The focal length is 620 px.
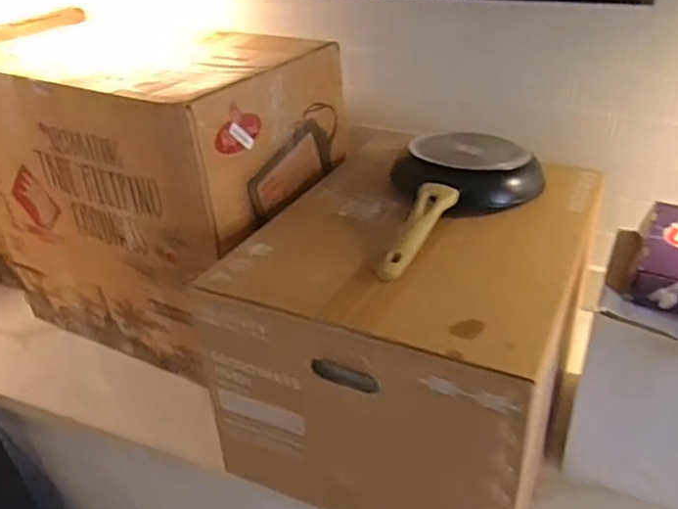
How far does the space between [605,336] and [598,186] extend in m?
0.27

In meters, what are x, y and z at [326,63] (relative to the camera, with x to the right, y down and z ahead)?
(-0.018, -0.304, 0.989)

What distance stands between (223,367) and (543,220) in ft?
1.50

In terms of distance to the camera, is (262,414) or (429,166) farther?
(429,166)

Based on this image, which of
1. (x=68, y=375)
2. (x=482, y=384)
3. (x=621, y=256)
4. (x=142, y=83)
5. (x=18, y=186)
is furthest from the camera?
(x=68, y=375)

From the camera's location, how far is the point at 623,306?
76.2cm

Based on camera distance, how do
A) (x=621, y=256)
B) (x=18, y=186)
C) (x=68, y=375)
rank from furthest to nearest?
(x=68, y=375) → (x=18, y=186) → (x=621, y=256)

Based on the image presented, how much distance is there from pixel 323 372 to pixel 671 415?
0.43 metres

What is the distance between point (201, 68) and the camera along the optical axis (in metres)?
0.92

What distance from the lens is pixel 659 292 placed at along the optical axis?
0.73m

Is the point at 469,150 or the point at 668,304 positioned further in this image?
the point at 469,150

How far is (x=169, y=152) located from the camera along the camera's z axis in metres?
0.83

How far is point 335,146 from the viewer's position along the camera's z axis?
1.08 metres

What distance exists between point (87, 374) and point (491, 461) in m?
0.80

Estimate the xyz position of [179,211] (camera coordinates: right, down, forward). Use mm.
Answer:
(-221, -60, 887)

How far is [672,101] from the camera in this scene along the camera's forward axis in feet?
3.57

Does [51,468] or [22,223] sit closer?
[22,223]

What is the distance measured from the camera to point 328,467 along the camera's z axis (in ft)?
2.67

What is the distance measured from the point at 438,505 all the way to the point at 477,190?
1.405 feet

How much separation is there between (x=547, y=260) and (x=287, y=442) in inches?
16.37

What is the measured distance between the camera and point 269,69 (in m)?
0.88

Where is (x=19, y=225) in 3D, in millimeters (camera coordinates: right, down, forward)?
(-545, -49, 1101)

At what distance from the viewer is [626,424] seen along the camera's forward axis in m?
0.78
